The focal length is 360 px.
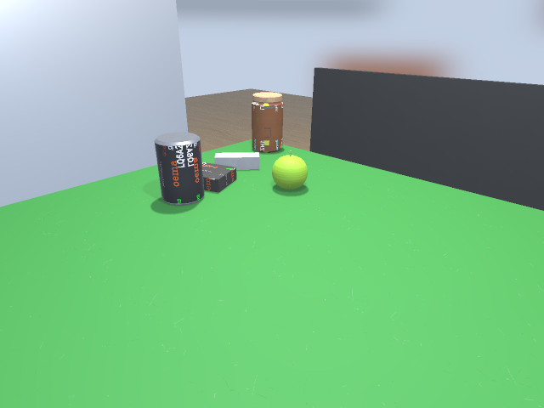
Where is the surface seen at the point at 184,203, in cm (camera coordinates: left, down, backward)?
(14.8, -0.1, -61.0)

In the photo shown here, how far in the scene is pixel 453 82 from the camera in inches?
34.79

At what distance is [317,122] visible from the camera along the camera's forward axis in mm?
1193

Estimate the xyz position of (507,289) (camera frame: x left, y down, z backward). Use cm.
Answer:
(-27.4, 9.9, -41.8)

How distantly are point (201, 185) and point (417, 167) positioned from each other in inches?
26.10

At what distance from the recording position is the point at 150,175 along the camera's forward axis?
2.436 ft

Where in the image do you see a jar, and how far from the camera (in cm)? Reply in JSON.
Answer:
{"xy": [267, 121], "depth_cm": 85.1}

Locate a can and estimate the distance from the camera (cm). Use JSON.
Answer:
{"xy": [179, 167], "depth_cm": 58.2}

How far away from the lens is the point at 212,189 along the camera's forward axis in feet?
2.186

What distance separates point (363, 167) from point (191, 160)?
1.301ft

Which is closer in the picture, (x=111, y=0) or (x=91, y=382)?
(x=91, y=382)

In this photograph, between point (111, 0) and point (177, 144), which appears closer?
point (177, 144)

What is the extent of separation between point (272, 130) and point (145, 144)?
495 mm

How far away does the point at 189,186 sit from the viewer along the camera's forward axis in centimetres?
60.2

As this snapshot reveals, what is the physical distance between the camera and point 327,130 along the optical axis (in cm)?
117.5

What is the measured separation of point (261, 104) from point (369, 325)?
23.85 inches

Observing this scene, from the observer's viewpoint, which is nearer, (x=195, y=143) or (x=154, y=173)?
(x=195, y=143)

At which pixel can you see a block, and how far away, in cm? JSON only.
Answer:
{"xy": [239, 160], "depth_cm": 76.6}

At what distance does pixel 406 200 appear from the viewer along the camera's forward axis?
0.642 metres

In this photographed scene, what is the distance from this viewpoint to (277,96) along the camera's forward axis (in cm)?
83.9
